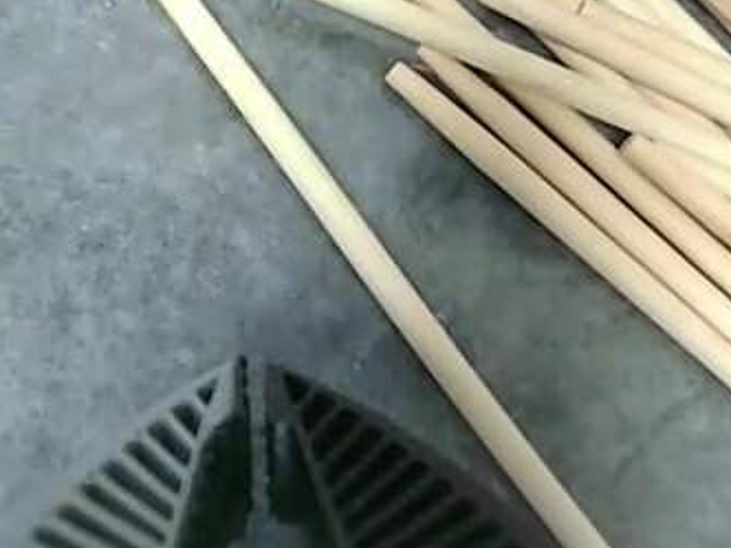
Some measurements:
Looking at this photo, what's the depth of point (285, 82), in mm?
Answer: 165
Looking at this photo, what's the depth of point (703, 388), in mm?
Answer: 170
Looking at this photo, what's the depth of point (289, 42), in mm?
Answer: 166
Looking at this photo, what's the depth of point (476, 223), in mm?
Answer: 167
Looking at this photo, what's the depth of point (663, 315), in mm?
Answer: 166
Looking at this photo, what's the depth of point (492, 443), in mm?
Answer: 155
